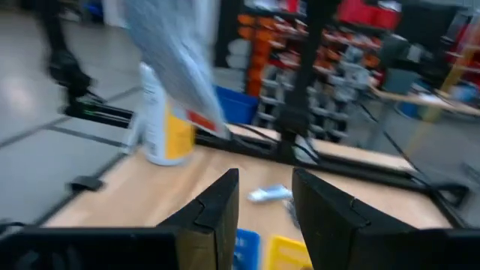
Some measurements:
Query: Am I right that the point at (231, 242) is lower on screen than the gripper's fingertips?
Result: Yes.
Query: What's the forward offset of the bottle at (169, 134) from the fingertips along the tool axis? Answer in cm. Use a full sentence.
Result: To be level with the bottle at (169, 134), the gripper must still advance 38.1 cm.
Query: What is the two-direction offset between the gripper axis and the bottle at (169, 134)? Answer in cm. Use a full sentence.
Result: In the gripper's frame, pointing the fingers straight at the bottle at (169, 134) calls for a shift of 16.2 cm to the left and 11.9 cm down.
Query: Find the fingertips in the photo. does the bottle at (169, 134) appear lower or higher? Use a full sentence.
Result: In the photo, the bottle at (169, 134) appears higher than the fingertips.
